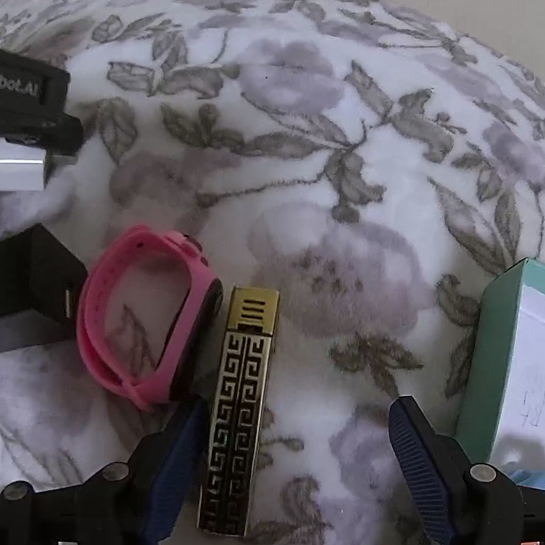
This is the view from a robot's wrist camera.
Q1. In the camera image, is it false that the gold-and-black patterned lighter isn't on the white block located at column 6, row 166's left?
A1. no

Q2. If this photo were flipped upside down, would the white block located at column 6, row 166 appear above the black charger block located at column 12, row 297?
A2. no

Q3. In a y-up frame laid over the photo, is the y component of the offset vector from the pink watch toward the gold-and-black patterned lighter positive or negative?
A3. negative

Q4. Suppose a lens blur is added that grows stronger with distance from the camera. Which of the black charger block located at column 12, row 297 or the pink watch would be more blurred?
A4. the pink watch

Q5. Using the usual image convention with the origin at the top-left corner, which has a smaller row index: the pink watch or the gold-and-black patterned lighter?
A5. the pink watch

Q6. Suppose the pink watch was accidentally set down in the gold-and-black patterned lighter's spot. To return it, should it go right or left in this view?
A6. left

